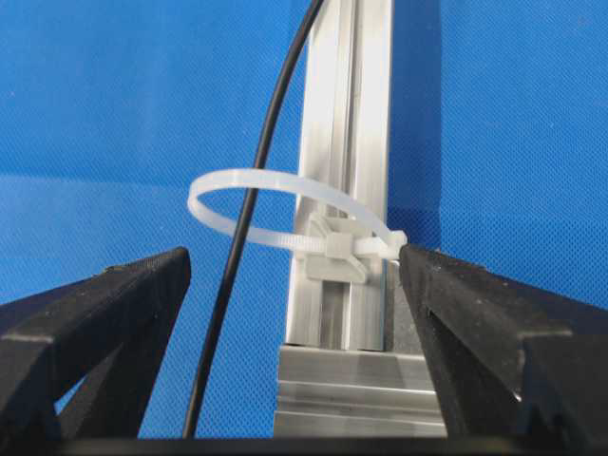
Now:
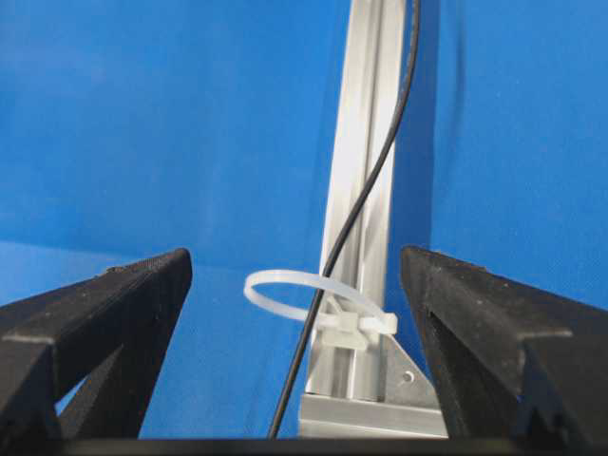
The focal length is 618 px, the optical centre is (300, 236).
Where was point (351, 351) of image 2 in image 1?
[346, 284]
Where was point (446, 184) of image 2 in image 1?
[459, 66]
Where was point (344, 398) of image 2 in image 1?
[337, 349]
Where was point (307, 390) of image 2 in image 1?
[288, 341]
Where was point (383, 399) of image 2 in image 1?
[390, 348]
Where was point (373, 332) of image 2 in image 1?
[375, 257]
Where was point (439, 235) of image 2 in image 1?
[453, 131]
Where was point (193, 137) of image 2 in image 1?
[126, 16]
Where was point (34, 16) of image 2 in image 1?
out of view
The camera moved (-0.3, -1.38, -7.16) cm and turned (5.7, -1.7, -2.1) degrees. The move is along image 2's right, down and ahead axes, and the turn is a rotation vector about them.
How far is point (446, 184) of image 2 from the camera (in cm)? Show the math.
Match in image 1: (459, 66)
Lens distortion: small
Corrected for the turn = (459, 66) rotated by (-5.7, 1.7, 2.1) degrees = (480, 136)
Parallax in y = 136 − 184 = -48 px
Pixels from centre = 136 − 236 = -100 px
Depth = (focal length × move down − pixels from centre × move ahead) ÷ parallax = (618 × (-1.38) − (-100) × (-7.16)) ÷ (-48) = (-852.84 − 716) ÷ (-48) = -1568.84 ÷ (-48) = 32.7 cm
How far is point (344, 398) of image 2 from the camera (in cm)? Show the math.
Match in image 1: (337, 349)
Lens distortion: small
Corrected for the turn = (337, 349) rotated by (-5.7, 1.7, 2.1) degrees = (351, 416)
Parallax in y = 416 − 398 = 18 px
Pixels from centre = 416 − 236 = 180 px
Depth = (focal length × move down − pixels from centre × move ahead) ÷ parallax = (618 × (-1.38) − 180 × (-7.16)) ÷ 18 = (-852.84 − (-1288.8)) ÷ 18 = 435.96 ÷ 18 = 24.2 cm
